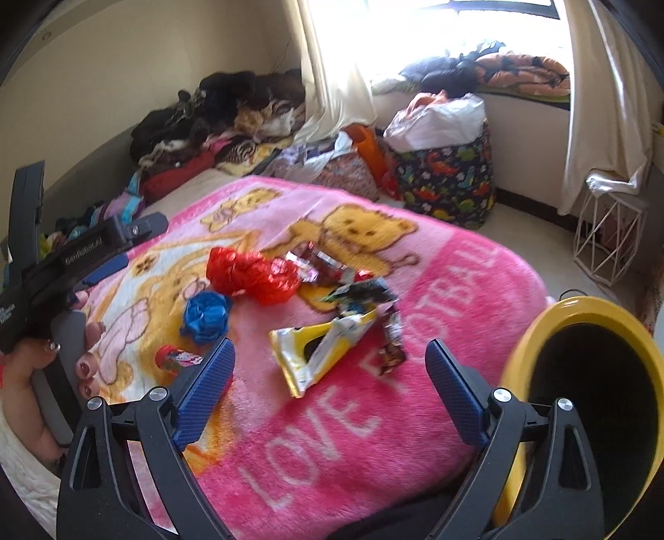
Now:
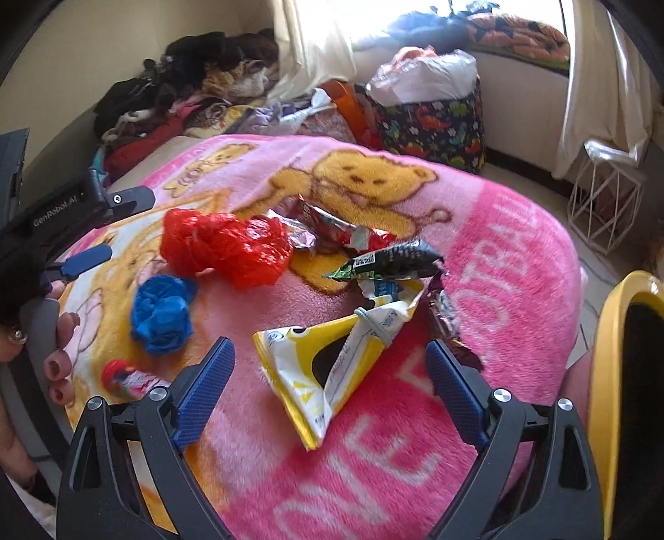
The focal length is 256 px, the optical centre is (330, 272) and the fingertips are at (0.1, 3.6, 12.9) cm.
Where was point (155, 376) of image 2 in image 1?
[199, 355]
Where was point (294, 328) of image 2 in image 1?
[295, 328]
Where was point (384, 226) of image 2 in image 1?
[368, 268]
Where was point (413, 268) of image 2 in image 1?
[371, 296]
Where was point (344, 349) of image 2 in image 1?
[322, 342]
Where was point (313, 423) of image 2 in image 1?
[298, 382]
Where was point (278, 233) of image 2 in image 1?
[291, 270]
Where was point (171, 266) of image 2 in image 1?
[214, 287]
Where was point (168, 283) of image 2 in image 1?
[212, 297]
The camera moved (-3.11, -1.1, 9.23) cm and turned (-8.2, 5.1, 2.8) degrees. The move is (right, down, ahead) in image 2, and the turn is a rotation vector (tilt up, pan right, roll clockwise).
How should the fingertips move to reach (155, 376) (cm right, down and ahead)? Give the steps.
Same point in image 1: (199, 355)
Lens distortion: too large to triangulate
Depth ~ 13.4 cm
Right of the camera ~ -12.0 cm
Down from the camera ~ 7.2 cm
Offset = (right, down, depth) - fingertips = (-12.0, 7.2, 13.4) - (0.1, 3.6, 12.9) = (-12.1, 3.6, 0.5) cm
Is that point where the fingertips would close? no
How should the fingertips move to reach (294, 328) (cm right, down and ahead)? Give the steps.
Same point in image 1: (295, 328)
Lens distortion: small
With the camera's turn undone = (295, 328) rotated by (8.2, -5.1, -2.8) degrees = (274, 293)
Disparity in y = 293 - 328 = -35 px
Pixels from centre = 293 - 272 = 21 px
Depth = (focal length * move down - pixels from centre * move ahead) / disparity = (256 * (-1.1) - 21 * 9.23) / (-35) = (-281.6 - 193.83) / (-35) = -475.43 / (-35) = 13.6 cm
Right of the camera = (x - centre x) * depth / focal length = (294 - 330) * 13.6 / 256 = -1.9 cm
Down from the camera = (y - centre y) * depth / focal length = (328 - 272) * 13.6 / 256 = 3.0 cm
Offset = (right, down, depth) - fingertips = (-1.9, 3.0, 13.6) - (0.1, 3.6, 12.9) = (-2.0, -0.6, 0.7) cm
Is that point where the fingertips would close? maybe
